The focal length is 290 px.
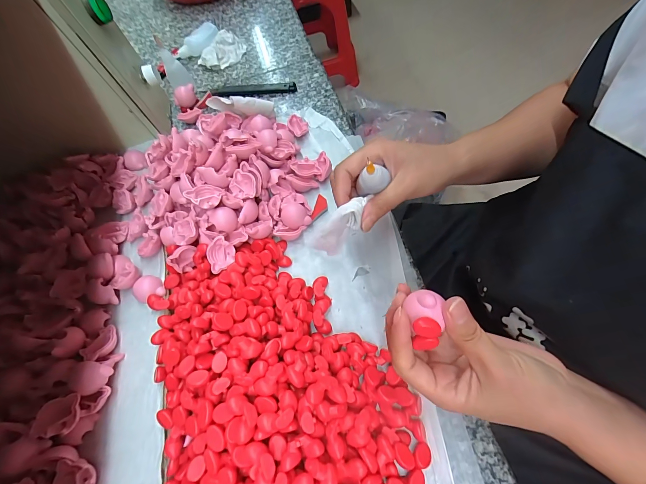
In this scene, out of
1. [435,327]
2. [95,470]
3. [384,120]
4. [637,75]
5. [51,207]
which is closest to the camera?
[435,327]

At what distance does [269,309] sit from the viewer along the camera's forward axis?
0.869 ft

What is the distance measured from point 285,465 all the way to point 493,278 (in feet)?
0.718

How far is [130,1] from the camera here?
681mm

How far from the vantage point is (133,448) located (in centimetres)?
24.4

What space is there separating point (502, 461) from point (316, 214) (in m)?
0.268

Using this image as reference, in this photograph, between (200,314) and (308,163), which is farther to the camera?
(308,163)

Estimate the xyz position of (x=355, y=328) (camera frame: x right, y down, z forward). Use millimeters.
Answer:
(30, 82, 274)

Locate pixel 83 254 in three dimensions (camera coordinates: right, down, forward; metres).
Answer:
(-0.255, 0.014, 0.310)

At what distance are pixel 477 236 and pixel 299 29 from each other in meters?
0.478

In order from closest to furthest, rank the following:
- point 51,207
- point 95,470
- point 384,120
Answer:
point 95,470 → point 51,207 → point 384,120

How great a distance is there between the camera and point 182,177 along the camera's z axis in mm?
301

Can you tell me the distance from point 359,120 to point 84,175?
109.2 cm

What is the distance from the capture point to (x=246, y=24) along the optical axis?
1.830 ft

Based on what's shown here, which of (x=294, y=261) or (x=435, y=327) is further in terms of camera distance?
(x=294, y=261)

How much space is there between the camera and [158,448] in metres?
0.238

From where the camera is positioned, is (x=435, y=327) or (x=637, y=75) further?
(x=637, y=75)

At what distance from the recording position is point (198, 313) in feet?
0.837

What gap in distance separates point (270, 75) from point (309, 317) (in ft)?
1.315

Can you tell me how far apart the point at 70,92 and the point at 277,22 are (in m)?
0.388

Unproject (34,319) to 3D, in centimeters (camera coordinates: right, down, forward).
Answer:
(-28.9, 7.8, 29.1)

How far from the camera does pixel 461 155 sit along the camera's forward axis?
252 millimetres

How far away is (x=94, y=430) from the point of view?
0.833ft
